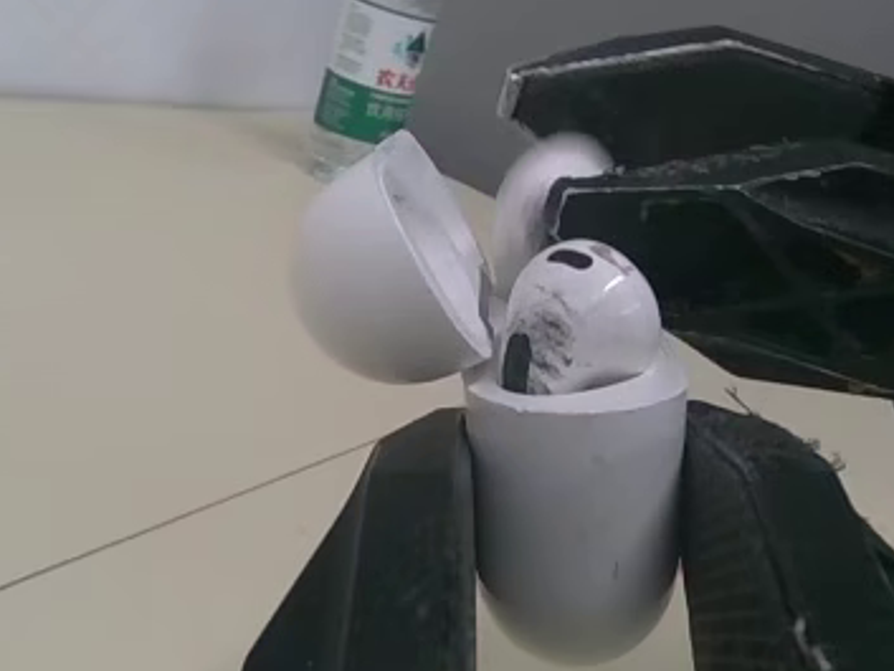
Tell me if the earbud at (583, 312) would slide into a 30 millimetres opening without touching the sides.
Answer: yes
